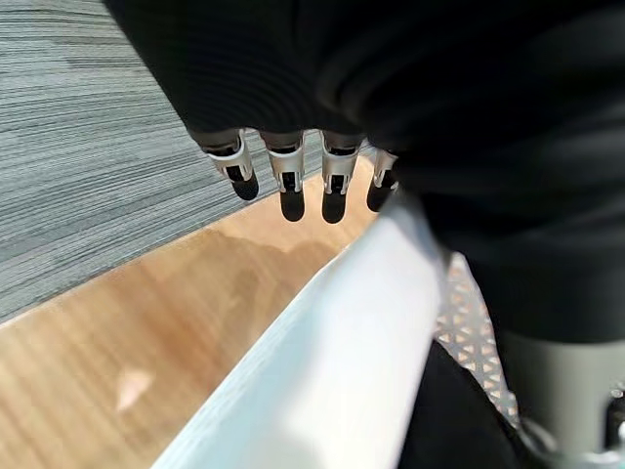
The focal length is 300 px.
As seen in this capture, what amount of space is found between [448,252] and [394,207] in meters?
0.018

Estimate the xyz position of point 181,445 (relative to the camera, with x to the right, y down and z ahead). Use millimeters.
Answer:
(-37, 52, 82)

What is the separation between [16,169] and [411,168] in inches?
24.61

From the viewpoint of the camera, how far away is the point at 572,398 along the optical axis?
0.075 metres

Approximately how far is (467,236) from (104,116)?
2.329ft

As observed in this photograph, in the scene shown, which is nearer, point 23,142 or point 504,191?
point 504,191

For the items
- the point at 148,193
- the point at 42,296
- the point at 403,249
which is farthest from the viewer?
the point at 148,193

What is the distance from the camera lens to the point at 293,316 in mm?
70

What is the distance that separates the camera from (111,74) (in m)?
0.613

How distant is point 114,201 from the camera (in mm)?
515

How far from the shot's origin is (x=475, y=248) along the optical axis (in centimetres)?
6.4

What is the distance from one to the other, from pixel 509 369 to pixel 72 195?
0.610m

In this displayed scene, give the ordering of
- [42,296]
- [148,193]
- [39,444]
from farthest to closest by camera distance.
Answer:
[148,193] > [42,296] > [39,444]

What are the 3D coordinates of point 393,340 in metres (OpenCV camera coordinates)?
(0.015, 0.018, 0.062)

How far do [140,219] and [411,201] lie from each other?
564 mm

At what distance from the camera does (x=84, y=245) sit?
0.464m

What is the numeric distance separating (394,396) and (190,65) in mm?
77

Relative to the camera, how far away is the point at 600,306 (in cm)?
5.8

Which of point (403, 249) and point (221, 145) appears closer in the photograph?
point (403, 249)

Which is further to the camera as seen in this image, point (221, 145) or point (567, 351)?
point (221, 145)

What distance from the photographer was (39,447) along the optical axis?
0.102 m

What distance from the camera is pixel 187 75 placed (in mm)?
65

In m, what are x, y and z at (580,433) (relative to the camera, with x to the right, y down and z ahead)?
(0.071, 0.049, 0.082)
